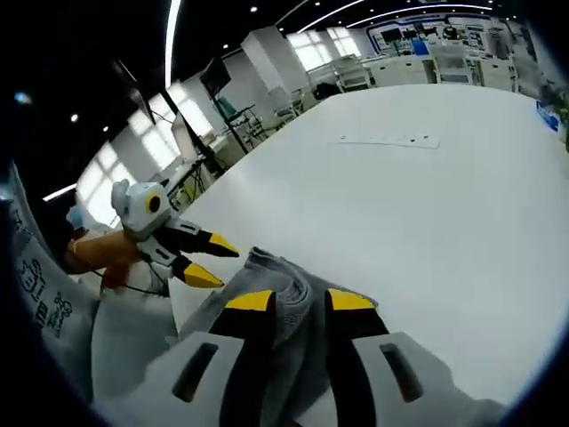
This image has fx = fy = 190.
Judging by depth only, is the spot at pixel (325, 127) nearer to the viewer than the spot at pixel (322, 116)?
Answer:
Yes.
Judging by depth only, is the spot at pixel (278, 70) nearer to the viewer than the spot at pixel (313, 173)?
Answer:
No.
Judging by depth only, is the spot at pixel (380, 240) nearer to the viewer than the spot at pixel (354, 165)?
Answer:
Yes.
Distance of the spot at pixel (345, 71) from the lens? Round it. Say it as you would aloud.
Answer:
Two hundred twenty-three centimetres.
